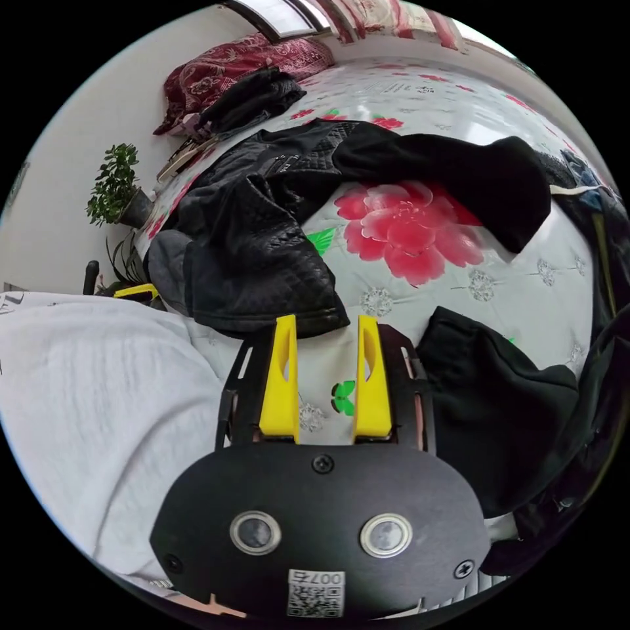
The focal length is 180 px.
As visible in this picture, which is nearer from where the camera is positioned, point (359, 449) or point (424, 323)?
point (359, 449)

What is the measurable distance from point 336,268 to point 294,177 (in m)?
0.170

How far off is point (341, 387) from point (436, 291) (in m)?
0.146

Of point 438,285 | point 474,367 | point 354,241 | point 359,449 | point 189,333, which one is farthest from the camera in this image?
point 189,333

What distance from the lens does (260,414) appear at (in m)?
0.064

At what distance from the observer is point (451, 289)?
0.546ft

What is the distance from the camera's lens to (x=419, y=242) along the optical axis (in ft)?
0.615

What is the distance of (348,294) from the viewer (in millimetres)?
210

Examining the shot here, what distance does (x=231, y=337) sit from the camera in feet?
0.842

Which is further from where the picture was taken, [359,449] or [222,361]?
[222,361]

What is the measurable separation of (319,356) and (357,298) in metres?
0.079

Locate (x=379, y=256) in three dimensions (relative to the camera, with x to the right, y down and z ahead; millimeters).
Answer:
(75, -77, 203)

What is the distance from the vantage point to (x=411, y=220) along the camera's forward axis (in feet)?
0.639

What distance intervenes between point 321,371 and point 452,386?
13.7 centimetres

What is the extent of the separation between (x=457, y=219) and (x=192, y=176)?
0.959m

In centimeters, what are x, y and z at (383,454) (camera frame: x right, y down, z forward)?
(2.0, 3.9, 4.5)

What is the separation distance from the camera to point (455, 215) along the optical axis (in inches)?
6.79

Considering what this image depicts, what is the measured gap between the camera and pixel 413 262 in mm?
187

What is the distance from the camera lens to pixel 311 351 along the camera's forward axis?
0.694ft

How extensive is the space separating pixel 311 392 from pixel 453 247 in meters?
0.237

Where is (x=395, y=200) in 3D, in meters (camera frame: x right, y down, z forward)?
(0.108, -0.165, 0.207)

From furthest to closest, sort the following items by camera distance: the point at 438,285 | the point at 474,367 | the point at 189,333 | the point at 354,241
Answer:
the point at 189,333 > the point at 354,241 > the point at 438,285 > the point at 474,367

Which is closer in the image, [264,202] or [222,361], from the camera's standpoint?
[264,202]
